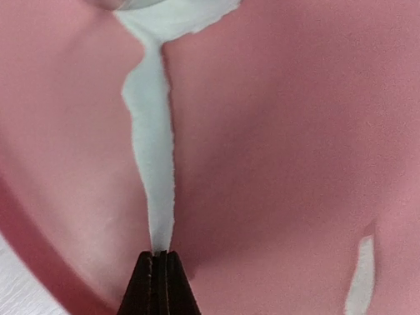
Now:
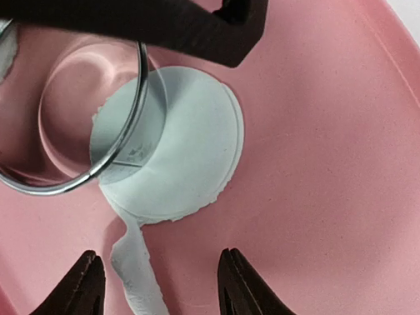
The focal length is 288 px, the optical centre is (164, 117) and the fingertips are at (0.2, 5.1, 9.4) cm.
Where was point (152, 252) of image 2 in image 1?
[168, 71]
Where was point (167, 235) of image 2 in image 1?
[185, 50]
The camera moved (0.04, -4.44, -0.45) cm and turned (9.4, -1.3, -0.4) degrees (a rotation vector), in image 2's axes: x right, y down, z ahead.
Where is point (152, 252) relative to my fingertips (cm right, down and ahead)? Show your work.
In image 1: (168, 71)
Lens distortion: too large to triangulate
Depth by eye ≈ 9.9 cm
Right of the camera ≈ -0.4 cm
Down from the camera ≈ 5.0 cm
Offset = (right, down, depth) - fingertips = (-0.4, 5.0, 9.9) - (0.2, 5.1, 9.4) = (-0.6, -0.1, 0.5) cm
Between the fingers? maybe
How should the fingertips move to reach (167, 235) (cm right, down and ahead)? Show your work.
In image 1: (185, 50)
Lens distortion: small
With the camera's turn undone = (185, 50) rotated by (-9.4, 1.3, 0.4) degrees = (191, 98)
Parallax in y = 98 - 235 = -137 px
Pixels from centre = 98 - 117 = -19 px
Depth = (focal length · move down - pixels from centre · move ahead) / parallax = (288 · (-4.44) - (-19) · (-0.45)) / (-137) = (-1278.72 - 8.55) / (-137) = -1287.27 / (-137) = 9.4 cm
Right of the camera ≈ 0.1 cm
Down from the camera ≈ 4.1 cm
Offset = (right, down, depth) - fingertips = (0.1, 4.1, 9.4) - (0.2, 5.1, 9.4) = (-0.1, -1.0, 0.0) cm
Between the fingers? yes
